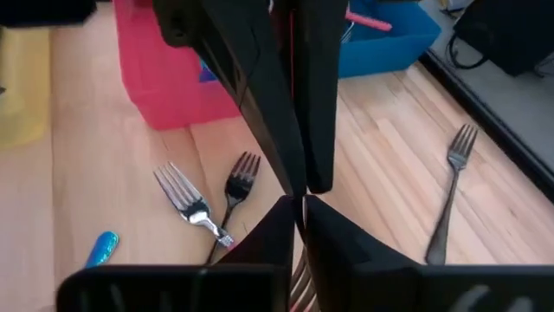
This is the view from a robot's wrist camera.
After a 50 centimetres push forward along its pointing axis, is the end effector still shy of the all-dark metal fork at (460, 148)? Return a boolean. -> false
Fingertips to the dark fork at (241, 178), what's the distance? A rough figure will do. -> 18 centimetres
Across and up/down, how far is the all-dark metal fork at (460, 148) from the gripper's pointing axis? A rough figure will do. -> right by 23 centimetres and down by 6 centimetres
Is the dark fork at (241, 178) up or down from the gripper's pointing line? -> down
